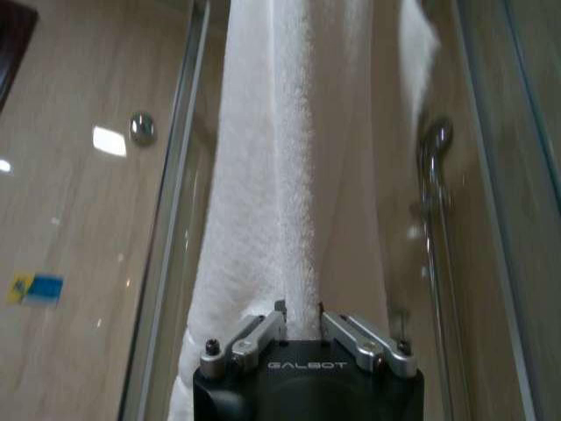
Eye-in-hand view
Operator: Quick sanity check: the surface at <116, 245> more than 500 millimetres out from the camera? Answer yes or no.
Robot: Yes
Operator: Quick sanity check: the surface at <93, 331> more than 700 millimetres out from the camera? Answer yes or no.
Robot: Yes
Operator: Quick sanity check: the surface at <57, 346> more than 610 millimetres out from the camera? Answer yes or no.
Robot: Yes
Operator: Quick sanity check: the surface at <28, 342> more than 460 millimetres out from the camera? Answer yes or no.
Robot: Yes
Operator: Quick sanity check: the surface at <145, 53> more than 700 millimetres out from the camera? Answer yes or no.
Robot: Yes
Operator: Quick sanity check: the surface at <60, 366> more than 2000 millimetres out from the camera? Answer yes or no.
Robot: No
